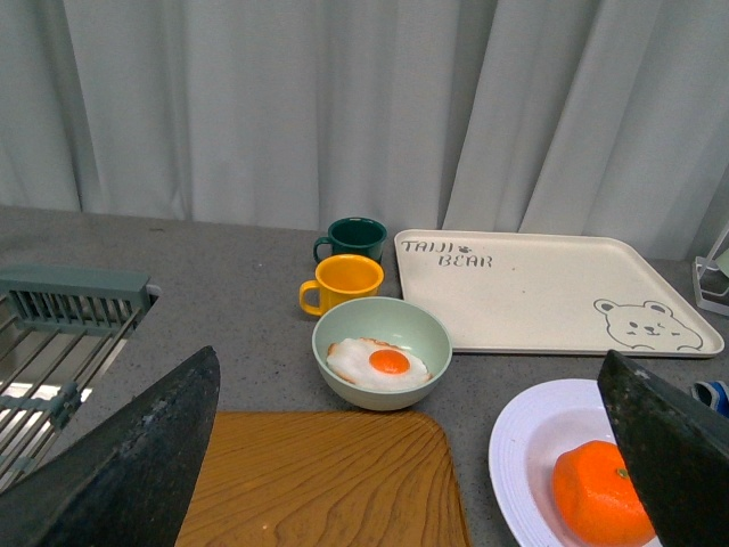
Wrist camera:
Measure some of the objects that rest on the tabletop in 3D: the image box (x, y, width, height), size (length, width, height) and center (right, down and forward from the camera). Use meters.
- light green bowl: [312, 296, 140, 115]; [0.129, 0.129, 0.056]; [0.018, 0.088, 0.455] m

